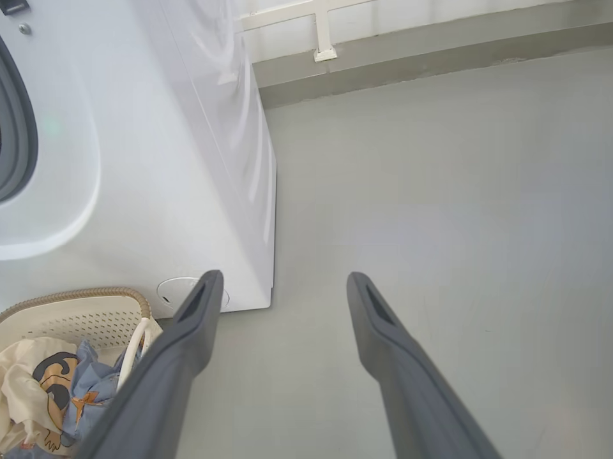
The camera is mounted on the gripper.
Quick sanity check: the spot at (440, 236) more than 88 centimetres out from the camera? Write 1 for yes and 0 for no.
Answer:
0
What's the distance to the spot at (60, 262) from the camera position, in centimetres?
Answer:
38.4 centimetres
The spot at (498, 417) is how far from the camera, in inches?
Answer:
14.7 inches
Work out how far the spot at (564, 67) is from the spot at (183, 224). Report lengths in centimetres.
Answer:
104.4 centimetres
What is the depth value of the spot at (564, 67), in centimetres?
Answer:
86.5 centimetres
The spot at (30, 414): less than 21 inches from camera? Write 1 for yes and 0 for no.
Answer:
1
